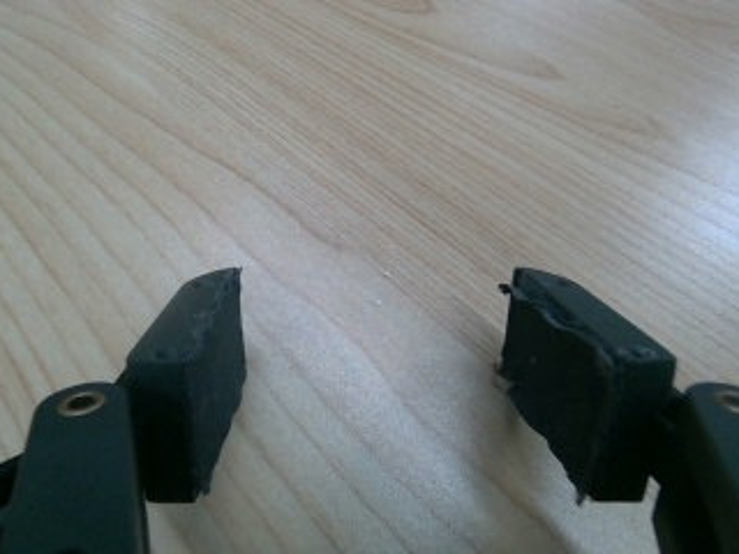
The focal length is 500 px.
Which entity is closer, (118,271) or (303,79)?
(118,271)

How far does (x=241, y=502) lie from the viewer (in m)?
0.092

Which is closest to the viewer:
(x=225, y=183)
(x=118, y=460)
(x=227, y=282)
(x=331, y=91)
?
(x=118, y=460)

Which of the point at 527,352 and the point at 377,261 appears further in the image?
the point at 377,261

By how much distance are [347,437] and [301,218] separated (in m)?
0.056

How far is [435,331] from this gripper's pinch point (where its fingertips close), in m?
0.014

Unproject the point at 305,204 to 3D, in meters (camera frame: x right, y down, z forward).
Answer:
(-0.017, -0.019, 0.130)

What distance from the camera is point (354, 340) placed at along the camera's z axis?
111 mm

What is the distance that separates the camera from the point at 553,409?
0.262 ft

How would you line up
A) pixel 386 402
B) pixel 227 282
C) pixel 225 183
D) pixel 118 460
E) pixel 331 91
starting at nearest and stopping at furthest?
1. pixel 118 460
2. pixel 227 282
3. pixel 386 402
4. pixel 225 183
5. pixel 331 91

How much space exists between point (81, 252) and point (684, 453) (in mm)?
125

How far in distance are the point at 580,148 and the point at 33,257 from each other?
148 millimetres

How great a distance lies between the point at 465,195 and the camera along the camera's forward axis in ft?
0.441

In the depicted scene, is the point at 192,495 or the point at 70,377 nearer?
the point at 192,495

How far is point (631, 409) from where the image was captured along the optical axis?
2.65 inches

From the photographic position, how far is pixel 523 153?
14.3cm

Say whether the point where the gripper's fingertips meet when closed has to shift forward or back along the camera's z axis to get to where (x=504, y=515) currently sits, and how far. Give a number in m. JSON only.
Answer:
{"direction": "back", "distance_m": 0.018}

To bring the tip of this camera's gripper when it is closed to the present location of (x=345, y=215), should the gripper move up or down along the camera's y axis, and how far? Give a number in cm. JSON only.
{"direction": "up", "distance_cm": 2.4}

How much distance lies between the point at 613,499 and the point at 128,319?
0.099 meters

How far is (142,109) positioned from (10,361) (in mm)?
81

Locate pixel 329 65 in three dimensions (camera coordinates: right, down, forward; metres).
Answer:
(-0.013, -0.067, 0.158)

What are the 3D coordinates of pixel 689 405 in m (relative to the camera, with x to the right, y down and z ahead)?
(0.040, 0.016, 0.065)

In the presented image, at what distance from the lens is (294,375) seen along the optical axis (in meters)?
0.106

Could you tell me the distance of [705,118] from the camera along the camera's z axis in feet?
0.506

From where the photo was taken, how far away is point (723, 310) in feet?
0.394

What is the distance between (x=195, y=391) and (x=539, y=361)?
0.174 ft

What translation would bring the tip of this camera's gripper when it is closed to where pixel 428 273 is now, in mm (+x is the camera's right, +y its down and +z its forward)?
(13, -9, 8)
